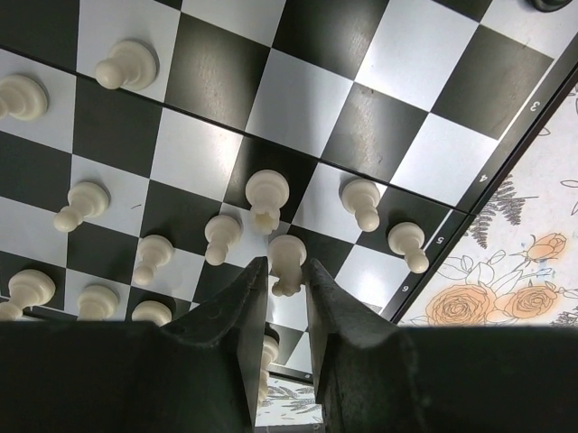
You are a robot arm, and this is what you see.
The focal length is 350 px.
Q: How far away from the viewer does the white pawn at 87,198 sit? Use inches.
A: About 5.6 inches.
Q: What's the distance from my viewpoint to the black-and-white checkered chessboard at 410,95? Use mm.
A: About 128 millimetres.
